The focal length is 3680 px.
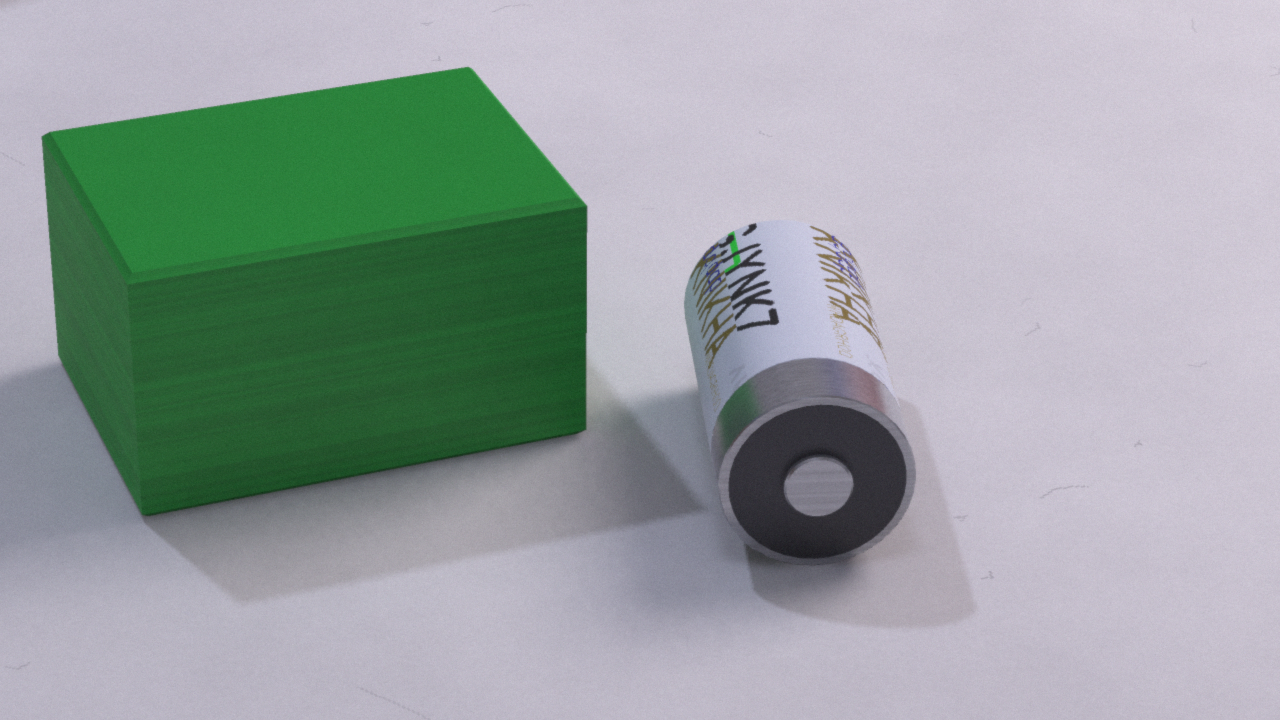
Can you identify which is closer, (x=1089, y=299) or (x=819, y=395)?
(x=819, y=395)

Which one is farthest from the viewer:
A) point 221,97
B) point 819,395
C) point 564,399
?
point 221,97

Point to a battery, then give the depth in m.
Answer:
(797, 394), 0.474 m

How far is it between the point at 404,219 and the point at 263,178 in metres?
0.023

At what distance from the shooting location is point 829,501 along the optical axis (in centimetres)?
47.9

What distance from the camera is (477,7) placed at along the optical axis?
2.104 ft

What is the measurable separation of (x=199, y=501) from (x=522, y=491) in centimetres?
4.4

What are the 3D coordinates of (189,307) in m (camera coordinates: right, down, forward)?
(-0.059, -0.007, 0.481)

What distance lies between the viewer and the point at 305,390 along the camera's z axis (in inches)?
19.43

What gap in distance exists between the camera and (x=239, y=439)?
49.3 cm

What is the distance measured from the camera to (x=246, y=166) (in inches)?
19.82

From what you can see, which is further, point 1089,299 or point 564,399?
point 1089,299

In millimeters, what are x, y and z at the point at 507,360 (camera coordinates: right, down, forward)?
(-18, 0, 503)

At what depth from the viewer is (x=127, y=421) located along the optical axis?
491 millimetres

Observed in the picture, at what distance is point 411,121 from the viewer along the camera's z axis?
516 mm

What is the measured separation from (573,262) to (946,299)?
0.245ft

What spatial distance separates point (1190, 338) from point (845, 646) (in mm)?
98

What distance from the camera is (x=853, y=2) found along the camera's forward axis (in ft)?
2.116
